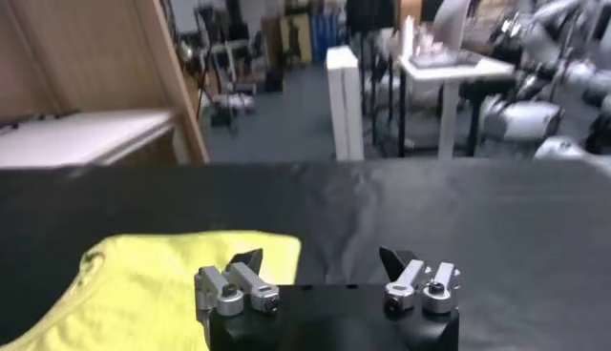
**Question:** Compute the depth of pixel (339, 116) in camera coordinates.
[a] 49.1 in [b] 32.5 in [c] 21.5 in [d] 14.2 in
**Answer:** a

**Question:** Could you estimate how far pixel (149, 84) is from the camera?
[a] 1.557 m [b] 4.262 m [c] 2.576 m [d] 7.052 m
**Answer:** a

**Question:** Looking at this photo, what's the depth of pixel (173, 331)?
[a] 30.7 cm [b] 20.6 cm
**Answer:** a

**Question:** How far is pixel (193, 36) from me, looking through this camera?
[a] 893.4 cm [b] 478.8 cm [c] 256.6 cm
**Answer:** b

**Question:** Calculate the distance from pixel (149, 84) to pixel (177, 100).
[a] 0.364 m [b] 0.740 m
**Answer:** a

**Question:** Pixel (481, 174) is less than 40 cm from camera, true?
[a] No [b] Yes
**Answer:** a

